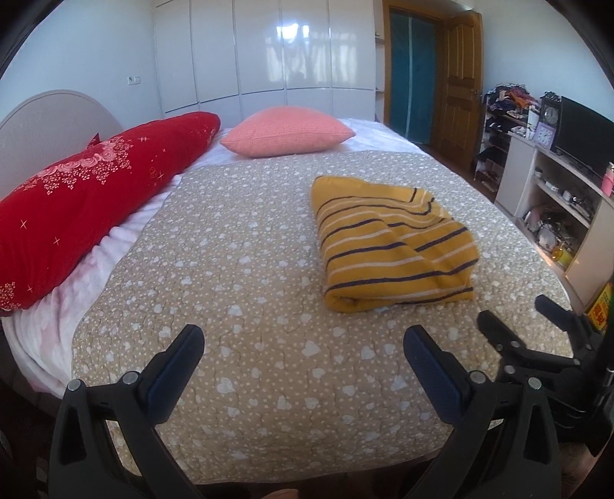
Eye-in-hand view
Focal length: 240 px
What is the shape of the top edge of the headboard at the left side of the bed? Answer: Curved, like an arch
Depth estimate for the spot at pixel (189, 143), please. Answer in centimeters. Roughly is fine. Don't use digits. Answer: Seventy-four centimetres.
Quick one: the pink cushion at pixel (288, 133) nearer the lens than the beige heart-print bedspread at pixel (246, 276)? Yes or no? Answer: No.
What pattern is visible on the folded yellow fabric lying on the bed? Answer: Dark and pale stripes
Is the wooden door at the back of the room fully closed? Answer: No, the wooden door is standing open.
